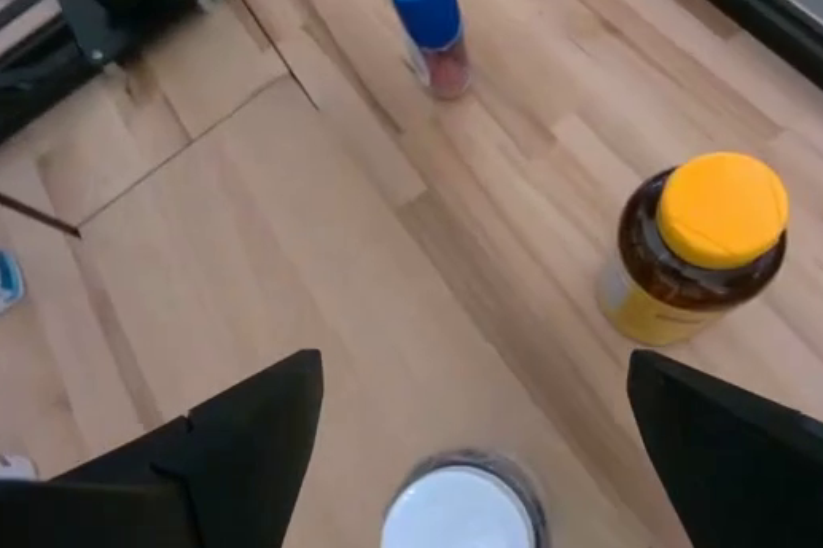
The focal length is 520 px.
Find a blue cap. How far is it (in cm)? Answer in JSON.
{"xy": [433, 23], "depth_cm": 33.2}
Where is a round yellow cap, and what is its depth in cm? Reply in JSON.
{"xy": [725, 206], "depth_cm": 20.4}
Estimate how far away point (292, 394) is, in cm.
8.8
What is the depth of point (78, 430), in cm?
38.5
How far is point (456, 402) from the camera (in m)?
0.294
